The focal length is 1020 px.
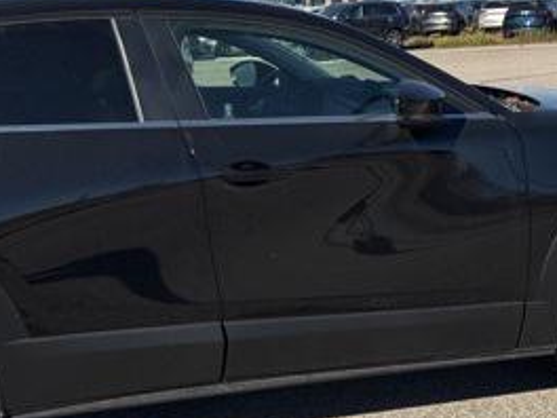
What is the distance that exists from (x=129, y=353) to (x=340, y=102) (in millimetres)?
1176

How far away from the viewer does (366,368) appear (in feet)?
12.1

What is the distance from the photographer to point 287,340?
3.55 meters

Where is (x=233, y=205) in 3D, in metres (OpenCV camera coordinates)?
(-0.15, -0.01, 3.43)

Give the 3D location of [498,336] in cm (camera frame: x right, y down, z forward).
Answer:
(80, 47, 385)

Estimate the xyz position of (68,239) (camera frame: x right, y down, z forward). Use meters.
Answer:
(-0.68, 0.10, 3.25)

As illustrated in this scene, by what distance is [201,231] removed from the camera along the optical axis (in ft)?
11.1

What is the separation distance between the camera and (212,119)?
349 cm

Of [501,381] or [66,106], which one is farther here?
[501,381]

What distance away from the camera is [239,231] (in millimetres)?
3442

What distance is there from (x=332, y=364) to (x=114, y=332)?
79 cm

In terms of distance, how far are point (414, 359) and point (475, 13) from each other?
140ft

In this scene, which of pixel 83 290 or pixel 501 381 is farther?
pixel 501 381

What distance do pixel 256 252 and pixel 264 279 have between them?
102 mm

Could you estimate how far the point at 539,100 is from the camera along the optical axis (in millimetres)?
4291

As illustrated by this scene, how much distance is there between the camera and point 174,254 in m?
3.37

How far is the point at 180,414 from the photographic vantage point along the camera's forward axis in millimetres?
4163

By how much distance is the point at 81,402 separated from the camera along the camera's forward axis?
133 inches

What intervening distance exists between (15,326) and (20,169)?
0.50m

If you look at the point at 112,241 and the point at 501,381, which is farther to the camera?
the point at 501,381

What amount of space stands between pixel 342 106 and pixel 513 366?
159cm
